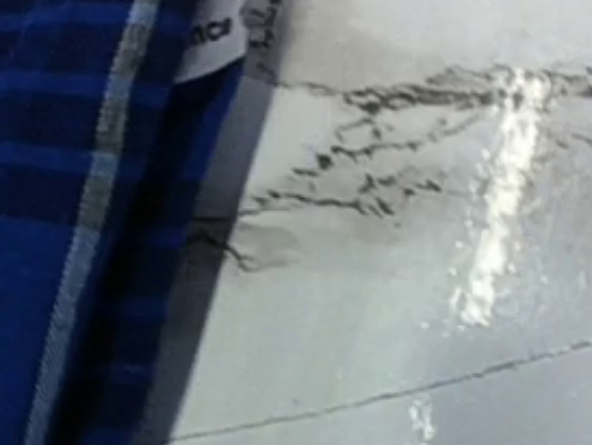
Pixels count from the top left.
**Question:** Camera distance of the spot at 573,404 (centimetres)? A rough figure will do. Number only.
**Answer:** 11

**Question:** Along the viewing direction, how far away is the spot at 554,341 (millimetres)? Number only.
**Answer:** 113

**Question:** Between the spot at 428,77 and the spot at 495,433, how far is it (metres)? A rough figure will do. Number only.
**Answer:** 0.06

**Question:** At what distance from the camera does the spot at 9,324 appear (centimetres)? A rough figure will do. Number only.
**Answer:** 11

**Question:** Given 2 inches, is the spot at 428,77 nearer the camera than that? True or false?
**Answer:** false

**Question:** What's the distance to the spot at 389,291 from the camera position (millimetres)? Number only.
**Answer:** 122

